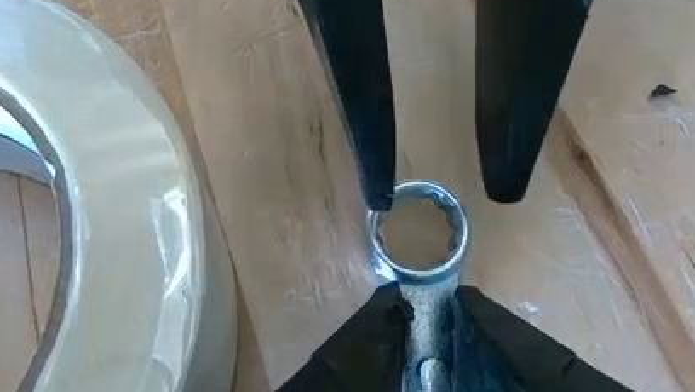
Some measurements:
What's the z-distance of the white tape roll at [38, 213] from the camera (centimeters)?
~10.3 cm
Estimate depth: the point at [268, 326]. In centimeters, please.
~9.6 cm
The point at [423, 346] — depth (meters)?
~0.094 m
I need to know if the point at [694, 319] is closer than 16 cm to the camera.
yes
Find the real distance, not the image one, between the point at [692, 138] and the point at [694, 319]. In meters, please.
~0.041 m
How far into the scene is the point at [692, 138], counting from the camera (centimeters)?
~11.7 cm
